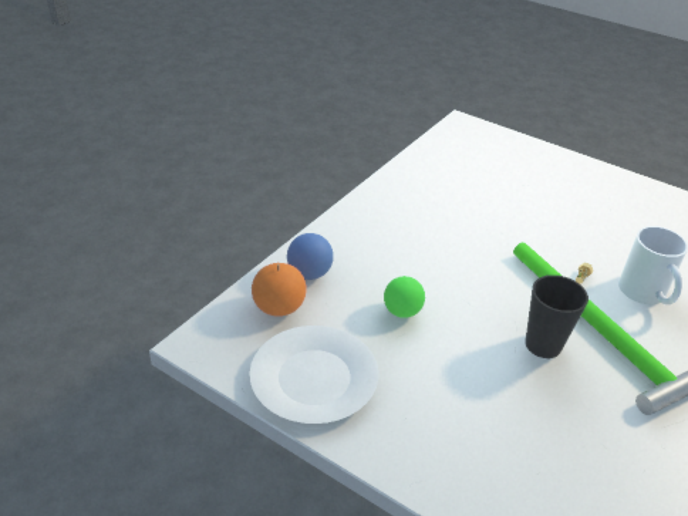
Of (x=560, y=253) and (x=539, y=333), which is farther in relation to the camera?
(x=560, y=253)

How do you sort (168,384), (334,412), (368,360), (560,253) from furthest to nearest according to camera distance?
(168,384) > (560,253) > (368,360) > (334,412)

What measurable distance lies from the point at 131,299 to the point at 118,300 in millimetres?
35

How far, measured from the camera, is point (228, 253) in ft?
7.316

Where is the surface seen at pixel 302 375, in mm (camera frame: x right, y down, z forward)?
(-52, 146, 870)

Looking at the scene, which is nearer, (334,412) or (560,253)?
(334,412)

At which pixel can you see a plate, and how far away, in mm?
(314,374), 872 mm

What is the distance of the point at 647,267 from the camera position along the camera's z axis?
3.177 feet

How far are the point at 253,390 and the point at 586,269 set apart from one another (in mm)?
528

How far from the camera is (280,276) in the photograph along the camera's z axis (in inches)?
36.11

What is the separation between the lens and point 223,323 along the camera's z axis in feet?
3.084

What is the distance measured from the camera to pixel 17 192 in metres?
2.435

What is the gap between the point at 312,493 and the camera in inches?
62.49

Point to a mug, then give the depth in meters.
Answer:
(651, 267), 0.964 meters

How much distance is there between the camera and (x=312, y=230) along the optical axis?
110.3 centimetres

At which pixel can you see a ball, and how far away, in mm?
(310, 255), 970 mm

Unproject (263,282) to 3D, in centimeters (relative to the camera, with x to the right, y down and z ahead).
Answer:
(-10.4, 3.1, 91.6)

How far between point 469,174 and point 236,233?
120.7 centimetres

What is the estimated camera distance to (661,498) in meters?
0.759

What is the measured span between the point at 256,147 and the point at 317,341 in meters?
1.926
